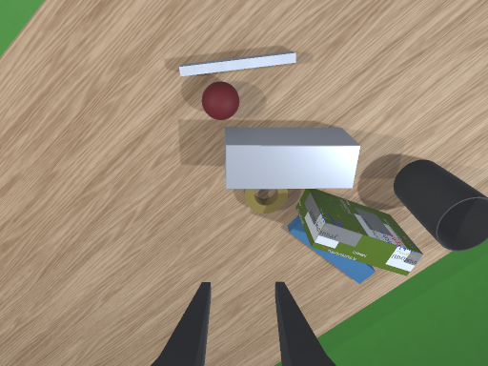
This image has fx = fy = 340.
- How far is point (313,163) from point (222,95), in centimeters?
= 12.4
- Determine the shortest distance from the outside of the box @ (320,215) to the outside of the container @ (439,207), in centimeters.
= 2.4
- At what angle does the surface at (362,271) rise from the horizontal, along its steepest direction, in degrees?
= 0
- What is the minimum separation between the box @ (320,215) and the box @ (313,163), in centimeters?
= 2.9
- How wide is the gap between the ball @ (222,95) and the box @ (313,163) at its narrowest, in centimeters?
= 1.6
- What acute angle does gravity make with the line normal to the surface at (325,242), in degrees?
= 0
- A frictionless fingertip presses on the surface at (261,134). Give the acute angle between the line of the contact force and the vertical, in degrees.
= 90
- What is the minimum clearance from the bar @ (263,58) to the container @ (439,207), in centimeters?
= 21.2
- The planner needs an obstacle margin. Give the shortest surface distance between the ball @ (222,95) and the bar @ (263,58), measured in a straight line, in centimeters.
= 1.0
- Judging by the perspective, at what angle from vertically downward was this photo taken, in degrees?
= 26
